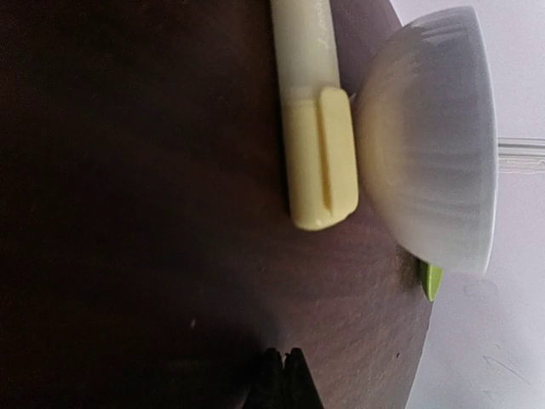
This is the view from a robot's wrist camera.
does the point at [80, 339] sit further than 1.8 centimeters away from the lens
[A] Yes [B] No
[A]
